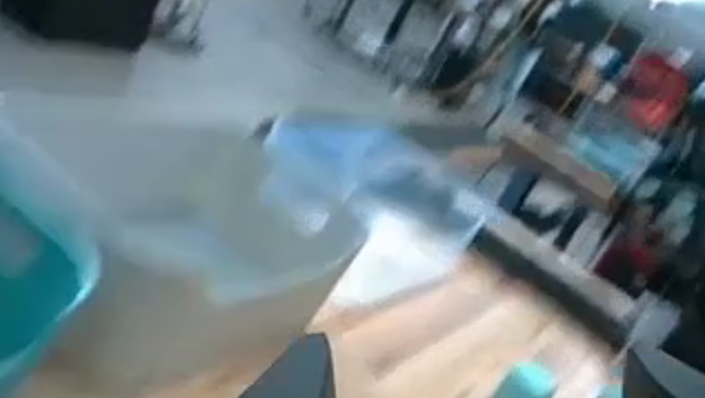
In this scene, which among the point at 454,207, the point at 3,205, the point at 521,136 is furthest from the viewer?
the point at 521,136

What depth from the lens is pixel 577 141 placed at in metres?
2.000

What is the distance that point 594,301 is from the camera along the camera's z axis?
742 millimetres

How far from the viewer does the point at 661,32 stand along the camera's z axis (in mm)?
3673

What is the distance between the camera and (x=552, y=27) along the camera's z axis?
395.0 centimetres

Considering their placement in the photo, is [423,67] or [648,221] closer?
[648,221]

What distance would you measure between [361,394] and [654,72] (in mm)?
3737

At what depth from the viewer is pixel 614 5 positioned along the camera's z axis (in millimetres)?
3779

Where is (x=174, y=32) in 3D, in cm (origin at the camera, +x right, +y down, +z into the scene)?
(-82.3, -78.9, 370.2)

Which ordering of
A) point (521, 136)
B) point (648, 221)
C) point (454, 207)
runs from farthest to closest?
1. point (521, 136)
2. point (648, 221)
3. point (454, 207)

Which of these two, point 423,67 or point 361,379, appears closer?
point 361,379

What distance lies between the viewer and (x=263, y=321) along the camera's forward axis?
1.336 ft

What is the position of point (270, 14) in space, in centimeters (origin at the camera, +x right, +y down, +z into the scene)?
(-47.1, -111.8, 464.1)

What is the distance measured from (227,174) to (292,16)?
423.2cm

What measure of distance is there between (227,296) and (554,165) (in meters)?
1.513

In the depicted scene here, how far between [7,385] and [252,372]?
157 millimetres

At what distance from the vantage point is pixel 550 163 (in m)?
1.758

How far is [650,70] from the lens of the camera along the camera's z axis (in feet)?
12.207

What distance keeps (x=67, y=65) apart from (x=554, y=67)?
241.7 centimetres

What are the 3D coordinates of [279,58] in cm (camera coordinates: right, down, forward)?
(-39.2, -79.4, 432.6)

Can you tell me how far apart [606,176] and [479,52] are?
258.3 centimetres

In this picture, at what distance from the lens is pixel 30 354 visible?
262 mm

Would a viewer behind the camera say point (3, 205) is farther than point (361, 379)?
No
